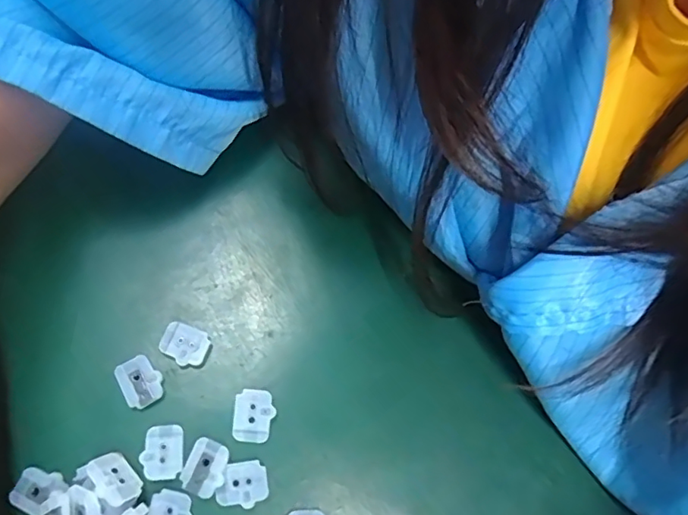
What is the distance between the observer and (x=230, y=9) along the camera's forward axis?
218mm

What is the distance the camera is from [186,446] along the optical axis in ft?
0.70

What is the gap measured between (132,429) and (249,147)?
146 mm

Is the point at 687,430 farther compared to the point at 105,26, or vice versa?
the point at 105,26

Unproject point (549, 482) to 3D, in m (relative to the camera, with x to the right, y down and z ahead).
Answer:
(0.084, 0.094, 0.229)

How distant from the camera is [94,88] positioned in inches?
7.94

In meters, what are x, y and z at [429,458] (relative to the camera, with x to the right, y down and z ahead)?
(0.035, 0.085, 0.227)

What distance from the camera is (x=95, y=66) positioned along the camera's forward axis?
0.20 metres

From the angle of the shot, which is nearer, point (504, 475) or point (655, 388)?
point (655, 388)

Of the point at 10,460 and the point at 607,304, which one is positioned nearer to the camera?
the point at 607,304

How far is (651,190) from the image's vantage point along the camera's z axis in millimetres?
175

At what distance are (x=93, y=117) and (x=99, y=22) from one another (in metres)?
0.04

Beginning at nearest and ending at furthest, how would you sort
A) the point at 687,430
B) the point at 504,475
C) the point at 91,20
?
the point at 687,430 < the point at 91,20 < the point at 504,475

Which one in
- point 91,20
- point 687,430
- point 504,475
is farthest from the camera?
point 504,475

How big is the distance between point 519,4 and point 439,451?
0.559 ft

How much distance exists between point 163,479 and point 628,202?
0.20 metres

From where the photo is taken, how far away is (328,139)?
0.25 meters

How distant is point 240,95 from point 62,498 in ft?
0.61

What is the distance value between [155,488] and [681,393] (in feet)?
0.64

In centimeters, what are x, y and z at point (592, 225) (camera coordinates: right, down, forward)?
(7.8, -1.0, 18.0)

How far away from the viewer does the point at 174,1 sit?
0.674 feet

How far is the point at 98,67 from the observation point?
204mm

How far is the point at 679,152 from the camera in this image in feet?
0.64
